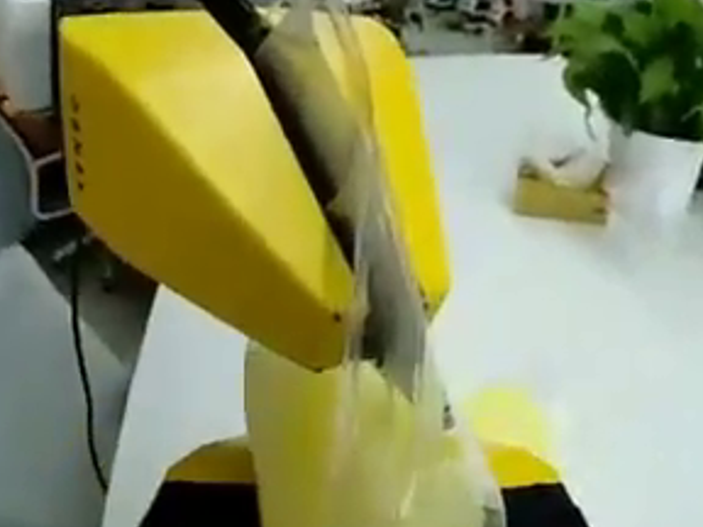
Prompt: How far from the camera would you say the yellow box at (565, 191) is? Give it in m. Tell me briefly.
Response: The yellow box at (565, 191) sits about 0.627m away.

Prompt: Tell me if the potted plant at (682, 71) is beyond 0.69m from the camera.
Response: no

Prompt: need distance the potted plant at (682, 71) to the yellow box at (565, 191)
Give it in m. Tell me briefly.
Response: I get 0.222m.

Prompt: What's the camera depth reading for the spot at (181, 447)? Give it in m. Tell me briefly.
Response: It's roughly 0.378m from the lens.

Prompt: The spot at (18, 254) is it farther from camera than the spot at (584, 172)?
Response: no

Prompt: What depth would a depth sensor at the camera report for the spot at (40, 37)? Give it in m. Tell me briefly.
Response: About 0.066m from the camera.

